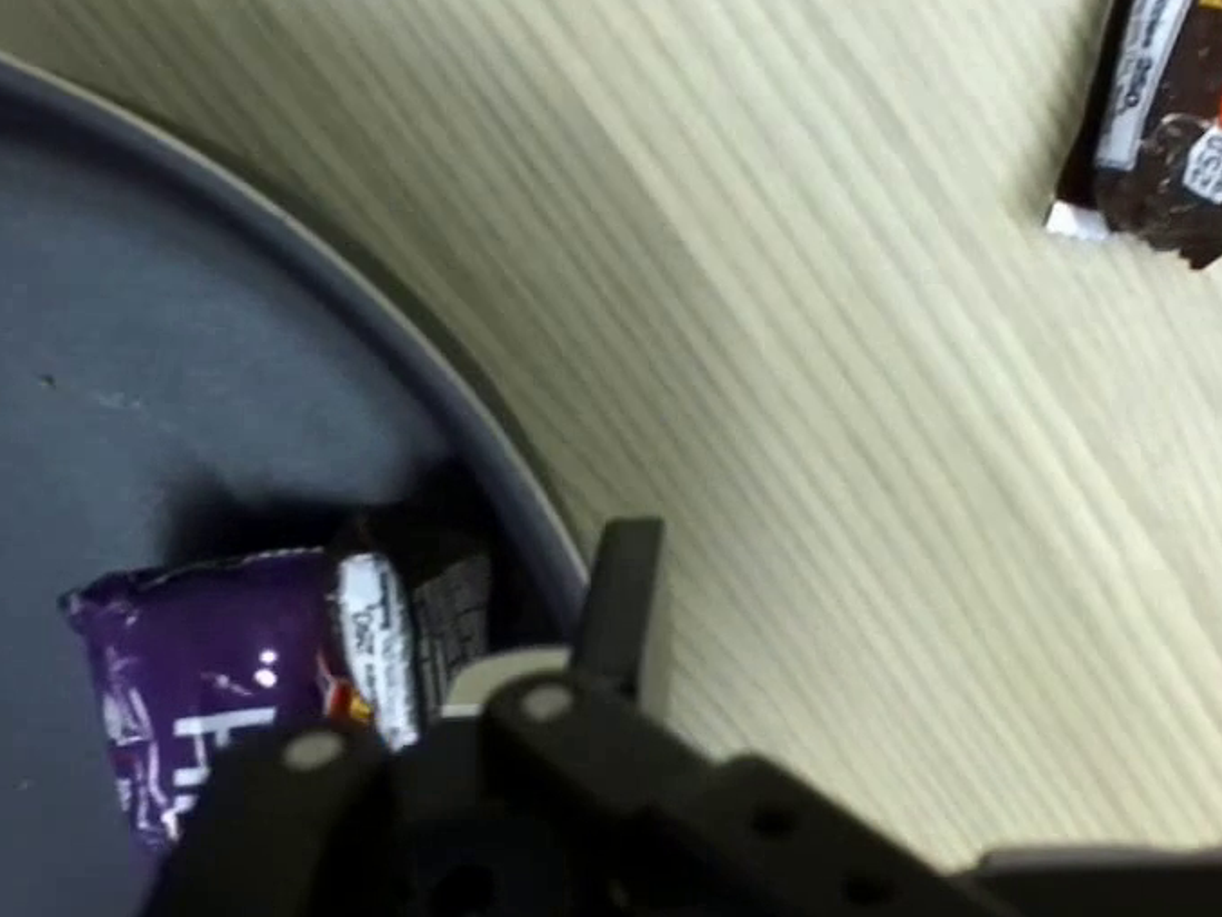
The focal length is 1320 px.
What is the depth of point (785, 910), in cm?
8.2
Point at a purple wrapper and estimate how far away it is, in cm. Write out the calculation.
Location: (206, 633)
Endpoints: (106, 723), (320, 659)
Size in the image = √((320 - 106)² + (723 - 659)²) = 223 px
True size ≈ 3.8 cm
Distance = focal length · true size / size in the image = 1320 · 3.8 / 223 = 22.5 cm
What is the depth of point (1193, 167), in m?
0.223
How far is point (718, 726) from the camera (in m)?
0.278
